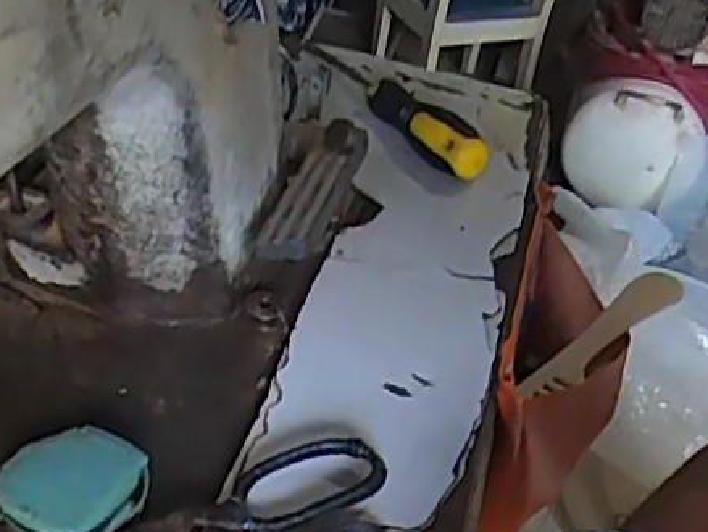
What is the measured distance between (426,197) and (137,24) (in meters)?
0.274

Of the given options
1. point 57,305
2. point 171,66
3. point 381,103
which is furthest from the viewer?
point 381,103

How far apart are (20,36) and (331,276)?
248mm

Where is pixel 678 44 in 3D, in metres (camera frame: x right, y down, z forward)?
(0.567, -0.383, 1.654)

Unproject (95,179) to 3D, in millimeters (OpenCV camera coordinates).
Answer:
(-107, -35, 388)

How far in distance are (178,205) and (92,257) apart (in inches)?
2.06

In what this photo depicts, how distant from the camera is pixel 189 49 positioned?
1.159 feet

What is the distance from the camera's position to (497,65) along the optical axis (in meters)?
2.119

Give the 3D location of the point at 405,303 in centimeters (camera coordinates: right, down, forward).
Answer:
(2.6, 2.0, 46.9)

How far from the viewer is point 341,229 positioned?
51.7cm

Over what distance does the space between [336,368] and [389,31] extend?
1.851 metres

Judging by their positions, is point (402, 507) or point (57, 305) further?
point (57, 305)

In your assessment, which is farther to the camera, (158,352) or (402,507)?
(158,352)

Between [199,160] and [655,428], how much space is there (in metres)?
0.741

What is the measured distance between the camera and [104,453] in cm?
36.0

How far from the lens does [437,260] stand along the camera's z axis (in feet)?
1.645

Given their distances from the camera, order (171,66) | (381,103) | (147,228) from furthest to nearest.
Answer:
(381,103), (147,228), (171,66)

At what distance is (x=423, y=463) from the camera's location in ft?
1.258

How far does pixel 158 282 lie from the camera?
1.413 ft

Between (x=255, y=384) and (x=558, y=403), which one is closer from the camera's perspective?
(x=255, y=384)

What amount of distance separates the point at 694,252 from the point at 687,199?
0.152 metres

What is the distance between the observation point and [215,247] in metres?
0.424

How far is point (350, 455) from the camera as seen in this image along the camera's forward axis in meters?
0.372
